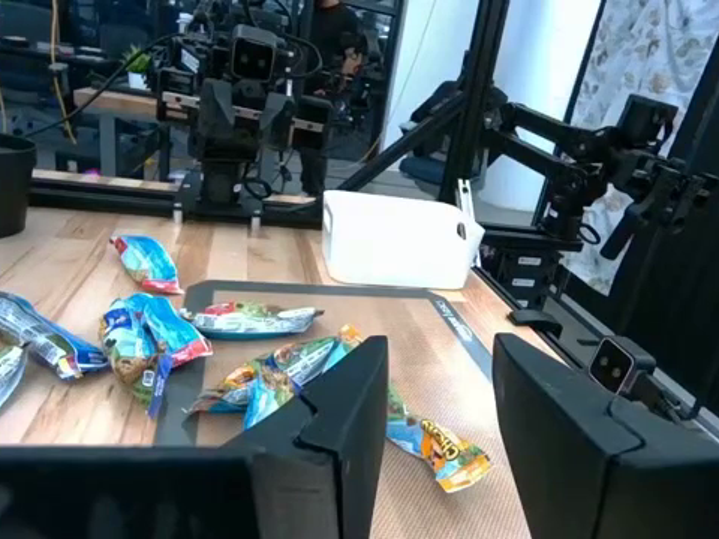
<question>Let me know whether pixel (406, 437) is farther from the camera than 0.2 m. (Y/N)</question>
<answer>Y</answer>
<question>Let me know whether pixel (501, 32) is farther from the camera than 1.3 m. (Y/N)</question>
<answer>N</answer>
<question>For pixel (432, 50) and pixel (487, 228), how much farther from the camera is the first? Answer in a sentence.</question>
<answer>Relative to the camera, pixel (432, 50) is deeper than pixel (487, 228) by 2.661 m.</answer>
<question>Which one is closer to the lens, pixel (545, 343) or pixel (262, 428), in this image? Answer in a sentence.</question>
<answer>In this photo, of pixel (545, 343) and pixel (262, 428), the one closer to the camera is pixel (262, 428).</answer>
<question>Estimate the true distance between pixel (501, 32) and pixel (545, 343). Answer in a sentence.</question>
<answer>The distance of pixel (501, 32) from pixel (545, 343) is about 0.469 m.</answer>
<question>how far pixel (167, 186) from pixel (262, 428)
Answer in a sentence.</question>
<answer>The straight-line distance between pixel (167, 186) and pixel (262, 428) is 0.855 m.</answer>
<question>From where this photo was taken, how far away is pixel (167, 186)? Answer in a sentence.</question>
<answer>By my estimate, pixel (167, 186) is 0.847 m from the camera.</answer>
